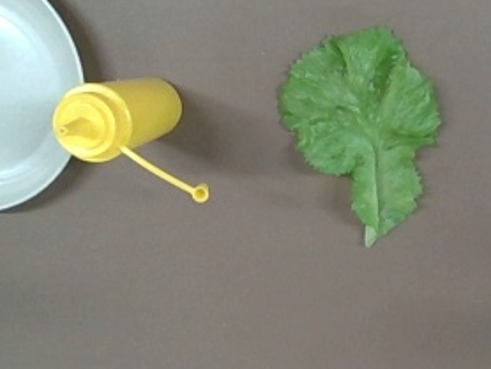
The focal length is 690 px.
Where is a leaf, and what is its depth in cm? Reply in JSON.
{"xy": [359, 112], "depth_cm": 52.4}
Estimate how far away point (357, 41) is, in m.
0.519
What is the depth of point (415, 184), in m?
0.543
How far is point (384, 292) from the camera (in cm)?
58.1
